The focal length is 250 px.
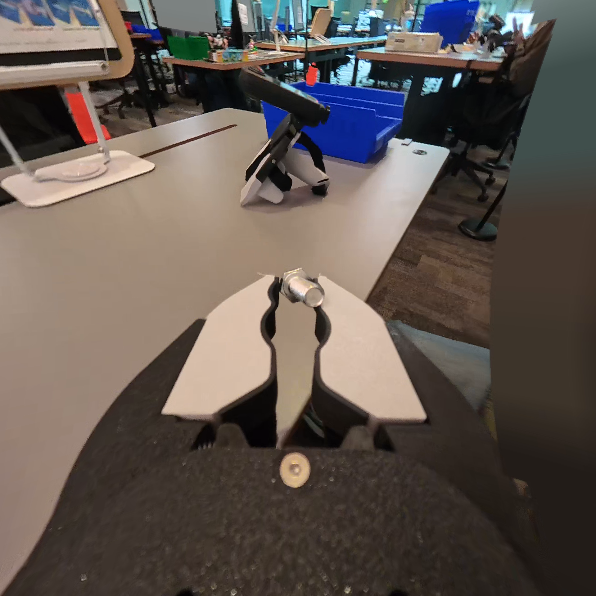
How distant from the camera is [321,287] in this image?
0.355 ft

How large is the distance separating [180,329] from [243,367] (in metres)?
0.207

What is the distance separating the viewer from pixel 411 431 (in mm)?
61

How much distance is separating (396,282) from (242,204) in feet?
3.775

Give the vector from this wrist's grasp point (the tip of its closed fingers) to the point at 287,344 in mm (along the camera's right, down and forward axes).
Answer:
(-9, 55, 102)

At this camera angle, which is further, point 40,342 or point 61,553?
point 40,342

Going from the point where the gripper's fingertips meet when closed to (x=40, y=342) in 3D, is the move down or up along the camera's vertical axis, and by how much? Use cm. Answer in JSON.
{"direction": "down", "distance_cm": 5.3}

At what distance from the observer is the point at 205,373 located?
0.073 m

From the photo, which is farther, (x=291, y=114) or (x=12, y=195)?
(x=12, y=195)

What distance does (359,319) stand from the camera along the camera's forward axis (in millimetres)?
97

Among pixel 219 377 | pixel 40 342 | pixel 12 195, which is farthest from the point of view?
pixel 12 195

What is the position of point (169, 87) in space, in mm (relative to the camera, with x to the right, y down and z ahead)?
(-2264, -3691, 4389)

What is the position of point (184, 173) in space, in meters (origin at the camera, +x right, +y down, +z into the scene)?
(-0.230, -0.253, 0.508)

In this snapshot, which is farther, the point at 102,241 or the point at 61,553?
the point at 102,241

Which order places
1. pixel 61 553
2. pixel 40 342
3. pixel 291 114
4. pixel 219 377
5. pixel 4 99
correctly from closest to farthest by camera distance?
pixel 61 553, pixel 219 377, pixel 40 342, pixel 291 114, pixel 4 99

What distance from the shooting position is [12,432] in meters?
0.188

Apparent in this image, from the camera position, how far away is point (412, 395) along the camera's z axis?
0.069 m

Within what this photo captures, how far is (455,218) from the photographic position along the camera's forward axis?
6.078 feet

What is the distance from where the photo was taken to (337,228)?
0.385 m

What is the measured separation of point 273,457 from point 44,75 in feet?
1.989

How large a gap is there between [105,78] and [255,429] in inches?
24.32

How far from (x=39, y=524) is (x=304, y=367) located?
196 mm

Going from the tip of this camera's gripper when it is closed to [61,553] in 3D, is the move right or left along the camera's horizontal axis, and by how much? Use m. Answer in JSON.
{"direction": "left", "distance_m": 0.038}

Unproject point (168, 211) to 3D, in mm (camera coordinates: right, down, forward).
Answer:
(-211, -140, 407)

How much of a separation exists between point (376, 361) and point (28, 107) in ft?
5.035

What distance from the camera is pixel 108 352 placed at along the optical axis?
0.235 meters

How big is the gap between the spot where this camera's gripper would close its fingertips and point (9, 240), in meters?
0.454
